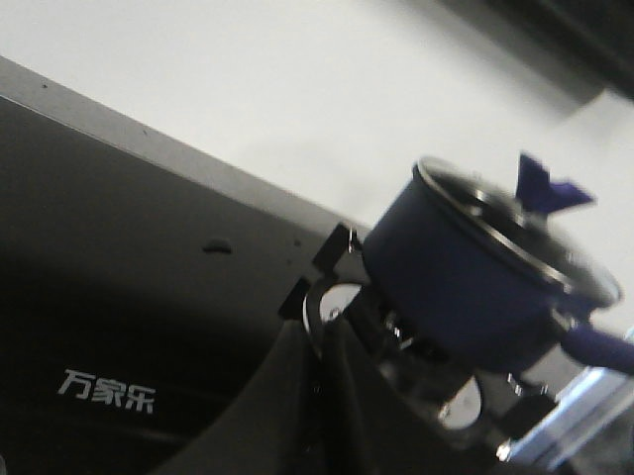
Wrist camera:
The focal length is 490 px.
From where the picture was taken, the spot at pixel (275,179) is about 59.6 cm away.
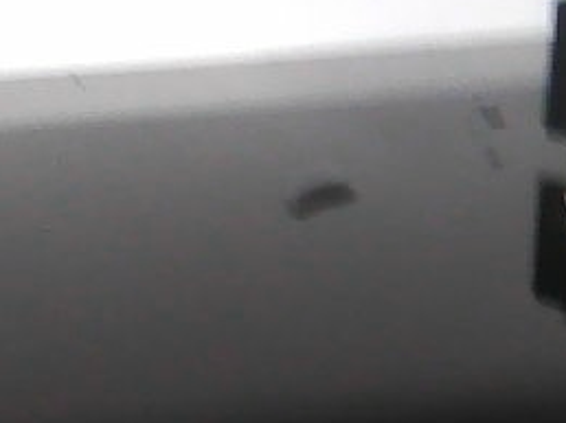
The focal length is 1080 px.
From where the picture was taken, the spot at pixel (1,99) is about 51.7 cm away.
